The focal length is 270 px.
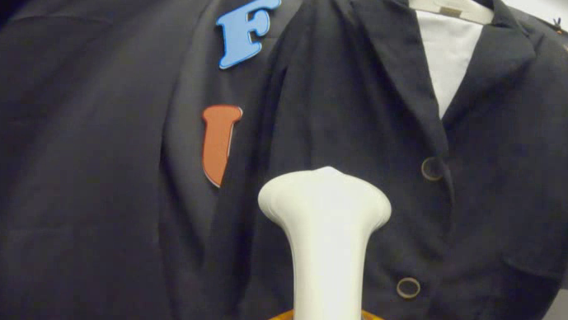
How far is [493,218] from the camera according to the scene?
17.6 cm

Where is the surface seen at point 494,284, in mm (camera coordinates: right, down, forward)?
(188, 120, 162)

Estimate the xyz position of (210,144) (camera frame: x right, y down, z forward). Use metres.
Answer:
(-0.236, -0.063, 0.853)

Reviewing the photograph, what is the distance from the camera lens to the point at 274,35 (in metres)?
0.779

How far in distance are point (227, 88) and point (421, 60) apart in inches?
28.46

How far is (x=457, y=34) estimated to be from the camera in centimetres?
21.6

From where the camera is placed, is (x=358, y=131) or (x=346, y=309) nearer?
(x=346, y=309)

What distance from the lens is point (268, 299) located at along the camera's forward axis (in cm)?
21.9

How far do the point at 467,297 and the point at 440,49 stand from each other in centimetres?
28.2

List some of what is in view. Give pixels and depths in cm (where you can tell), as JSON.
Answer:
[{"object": "black jacket", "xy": [497, 178], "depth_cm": 18.0}, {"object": "white hanger", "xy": [448, 1]}, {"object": "white shirt", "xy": [448, 58], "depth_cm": 21.8}, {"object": "garment steamer", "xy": [324, 269], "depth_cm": 10.8}]

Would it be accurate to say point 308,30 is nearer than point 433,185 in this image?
No

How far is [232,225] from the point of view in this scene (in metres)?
0.269

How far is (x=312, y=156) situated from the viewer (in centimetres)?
23.3

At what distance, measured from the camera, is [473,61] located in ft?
0.635

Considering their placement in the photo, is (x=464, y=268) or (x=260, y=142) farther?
(x=260, y=142)

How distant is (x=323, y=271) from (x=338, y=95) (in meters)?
0.182

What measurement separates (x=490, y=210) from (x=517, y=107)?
120 millimetres

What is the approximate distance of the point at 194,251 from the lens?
2.885ft
